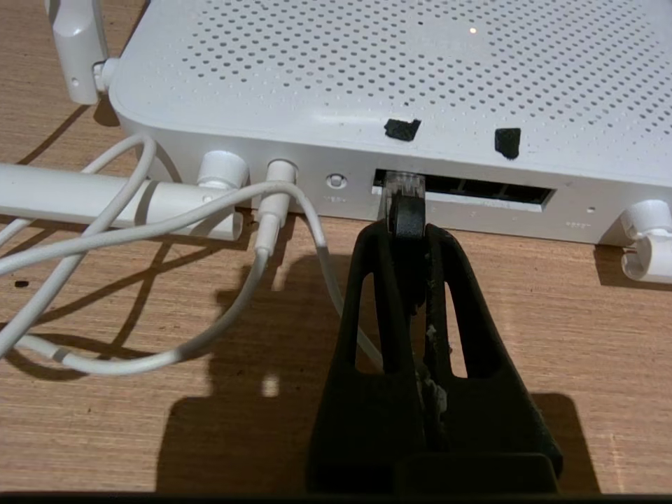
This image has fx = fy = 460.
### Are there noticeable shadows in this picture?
Yes, dark shadows fall across the wooden surface, including around the gripper.

### Depth-wise, the white router near x=422, y=78 or the surface at x=600, y=483: which comes first? Use a full sentence.
In the depth comparison of the white router near x=422, y=78 and the surface at x=600, y=483, the closer one is the surface at x=600, y=483.

### How far from the camera would you say the surface at x=610, y=27 is? Use a full sentence.
Looking through the camera, the surface at x=610, y=27 is about 0.159 m away.

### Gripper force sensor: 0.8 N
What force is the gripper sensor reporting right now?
The gripper force sensor is reporting 0.8 N.

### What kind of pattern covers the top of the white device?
The top is covered with rows of small dark holes.

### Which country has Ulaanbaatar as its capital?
Mongolia

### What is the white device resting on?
A wood-grain surface

### Of the surface at x=656, y=362 and the surface at x=545, y=35, which sits deeper in the scene? Use a full sentence.
Between the surface at x=656, y=362 and the surface at x=545, y=35, the object deeper in the scene is the surface at x=545, y=35.

### Depth check: which is nearer the camera, the surface at x=132, y=200 or the surface at x=613, y=309? Use a full sentence.
Comparing the surface at x=132, y=200 with the surface at x=613, y=309, the nearer to the camera is the surface at x=132, y=200.

